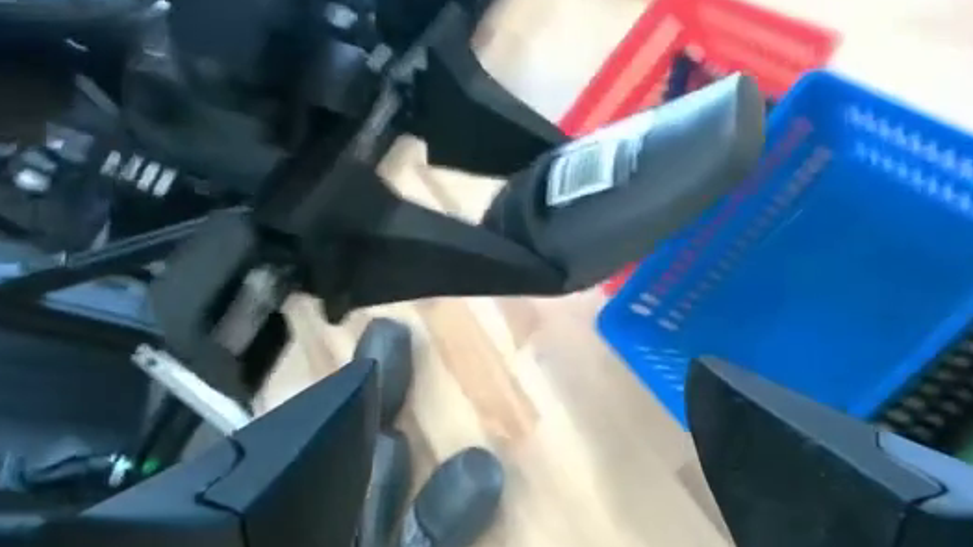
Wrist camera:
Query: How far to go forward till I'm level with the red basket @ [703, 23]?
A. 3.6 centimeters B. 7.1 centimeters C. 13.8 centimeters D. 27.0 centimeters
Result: D.
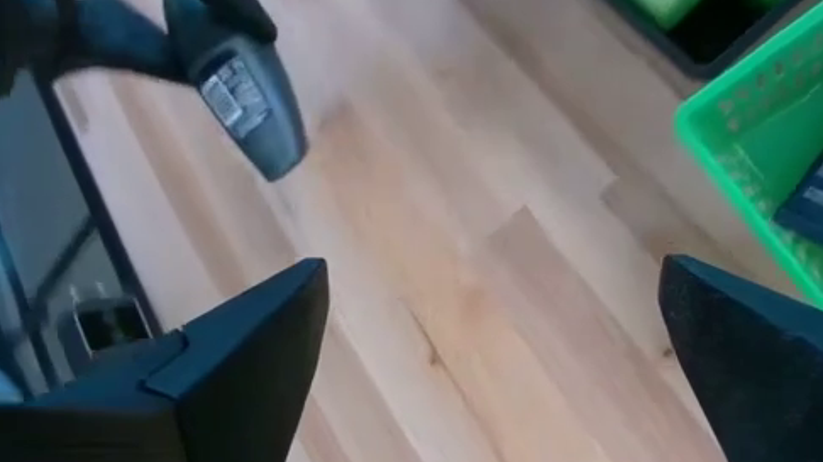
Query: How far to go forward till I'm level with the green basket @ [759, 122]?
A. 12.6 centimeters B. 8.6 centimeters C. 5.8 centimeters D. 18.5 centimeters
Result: A.
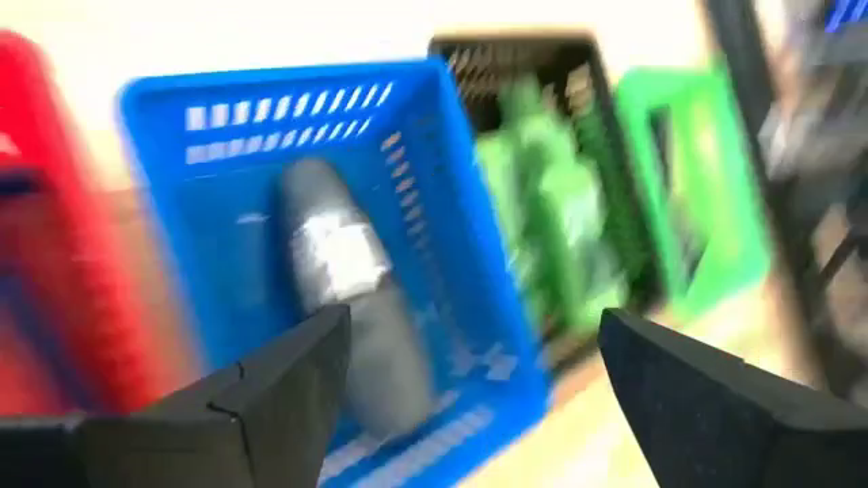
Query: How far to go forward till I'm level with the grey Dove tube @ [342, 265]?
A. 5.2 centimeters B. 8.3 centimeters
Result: A.
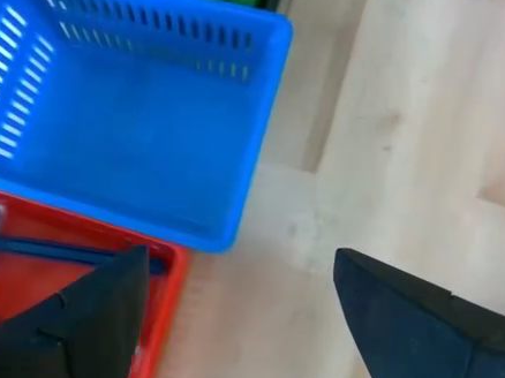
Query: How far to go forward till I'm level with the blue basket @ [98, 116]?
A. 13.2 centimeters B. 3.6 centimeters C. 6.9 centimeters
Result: A.
